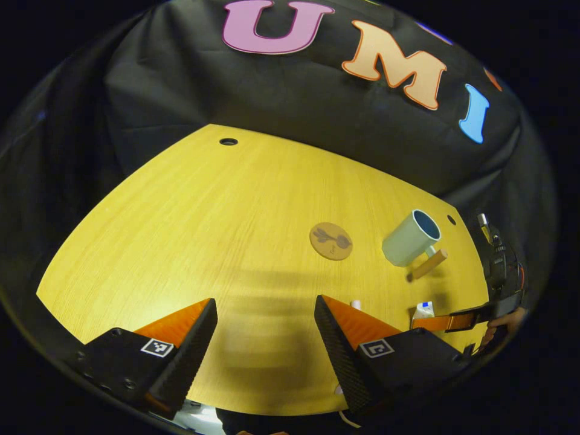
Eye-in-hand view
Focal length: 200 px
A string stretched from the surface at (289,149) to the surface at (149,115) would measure 0.500 m.
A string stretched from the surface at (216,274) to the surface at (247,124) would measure 0.539 m.
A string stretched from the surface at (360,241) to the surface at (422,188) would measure 0.544 m.
